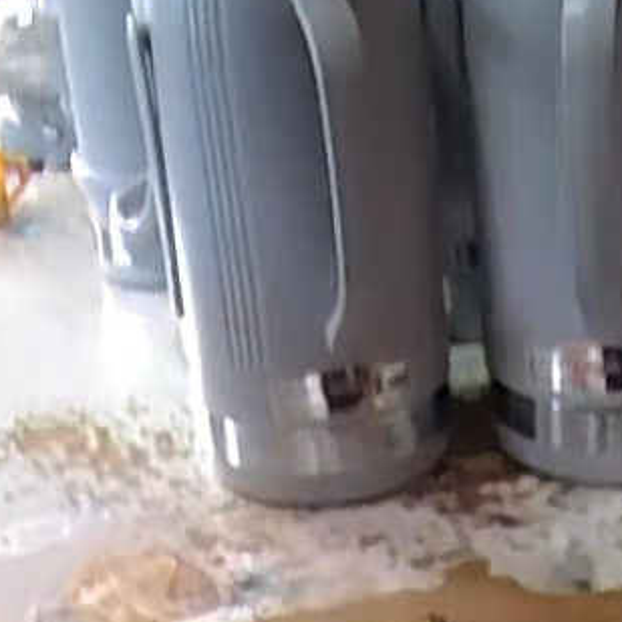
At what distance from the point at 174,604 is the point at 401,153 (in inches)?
11.96

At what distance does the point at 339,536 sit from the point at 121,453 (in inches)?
7.81

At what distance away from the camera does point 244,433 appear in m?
0.745

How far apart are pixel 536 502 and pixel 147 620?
0.775 feet

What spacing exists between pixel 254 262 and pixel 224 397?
0.089 metres

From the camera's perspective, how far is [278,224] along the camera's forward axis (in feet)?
2.283

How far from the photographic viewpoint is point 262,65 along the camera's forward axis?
2.169 feet

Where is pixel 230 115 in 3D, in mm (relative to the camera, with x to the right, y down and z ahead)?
(-44, -106, 685)

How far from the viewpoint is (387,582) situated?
0.671 meters

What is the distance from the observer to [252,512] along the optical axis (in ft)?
2.451

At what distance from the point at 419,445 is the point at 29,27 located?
40.77 inches

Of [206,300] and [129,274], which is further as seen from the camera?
[129,274]

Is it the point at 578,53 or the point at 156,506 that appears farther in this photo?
the point at 156,506

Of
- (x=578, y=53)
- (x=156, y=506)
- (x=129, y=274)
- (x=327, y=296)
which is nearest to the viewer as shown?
(x=578, y=53)

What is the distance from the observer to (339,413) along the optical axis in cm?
73.8

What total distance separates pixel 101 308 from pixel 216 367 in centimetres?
42.7

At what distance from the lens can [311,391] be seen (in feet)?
2.393

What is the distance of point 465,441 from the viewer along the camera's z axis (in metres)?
0.808

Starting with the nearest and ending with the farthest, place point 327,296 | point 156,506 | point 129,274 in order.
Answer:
point 327,296 → point 156,506 → point 129,274

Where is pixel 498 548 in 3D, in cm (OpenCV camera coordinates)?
(10.3, 13.1, 69.0)

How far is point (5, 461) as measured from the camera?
2.794ft

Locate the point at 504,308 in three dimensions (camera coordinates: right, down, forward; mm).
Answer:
(119, -1, 777)
